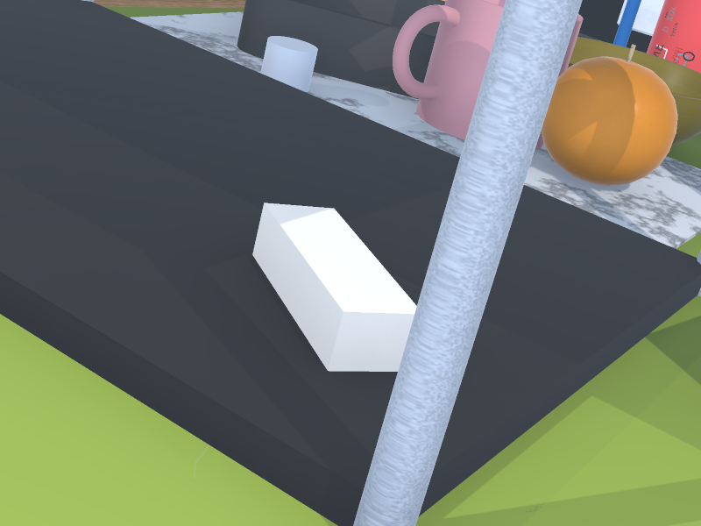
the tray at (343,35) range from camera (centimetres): 74.7
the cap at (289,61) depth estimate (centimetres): 68.9
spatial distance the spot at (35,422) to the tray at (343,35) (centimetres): 47.5
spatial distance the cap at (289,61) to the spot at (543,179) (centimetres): 17.1
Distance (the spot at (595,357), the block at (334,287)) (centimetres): 11.8
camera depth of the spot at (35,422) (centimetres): 32.4
